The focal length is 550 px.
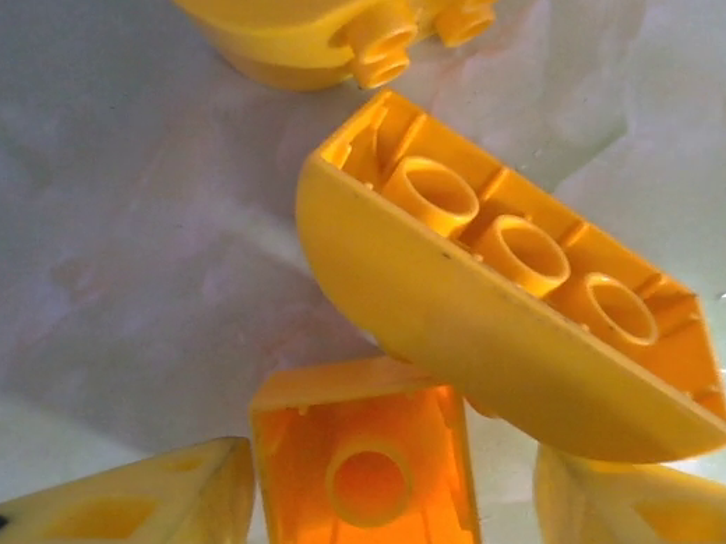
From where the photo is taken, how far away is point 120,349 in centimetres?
10.4

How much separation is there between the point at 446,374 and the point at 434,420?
17 millimetres

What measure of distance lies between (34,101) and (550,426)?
10.3 centimetres

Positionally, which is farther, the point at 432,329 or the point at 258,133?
the point at 258,133

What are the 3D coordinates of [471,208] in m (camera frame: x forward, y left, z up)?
(0.077, -0.015, 0.009)

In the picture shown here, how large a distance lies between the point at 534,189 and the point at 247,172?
0.05m

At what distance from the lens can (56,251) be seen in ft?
0.34

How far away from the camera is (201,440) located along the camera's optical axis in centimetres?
10.5

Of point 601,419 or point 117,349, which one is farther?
point 117,349

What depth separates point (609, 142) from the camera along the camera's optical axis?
98mm

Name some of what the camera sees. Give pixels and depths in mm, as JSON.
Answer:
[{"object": "bench", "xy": [80, 230], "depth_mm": 102}, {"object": "small square brick", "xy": [366, 490], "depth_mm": 84}, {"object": "big half-round brick", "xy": [499, 328], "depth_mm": 67}]

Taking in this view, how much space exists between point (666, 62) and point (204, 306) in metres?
0.10

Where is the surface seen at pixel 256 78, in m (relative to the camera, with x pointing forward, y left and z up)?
(0.097, 0.019, 0.034)

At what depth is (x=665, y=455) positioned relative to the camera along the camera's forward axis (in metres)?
0.07

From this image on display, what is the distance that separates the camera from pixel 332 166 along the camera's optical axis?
0.217 ft

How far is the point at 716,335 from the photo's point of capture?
0.332 feet

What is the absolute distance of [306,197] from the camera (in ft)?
0.23
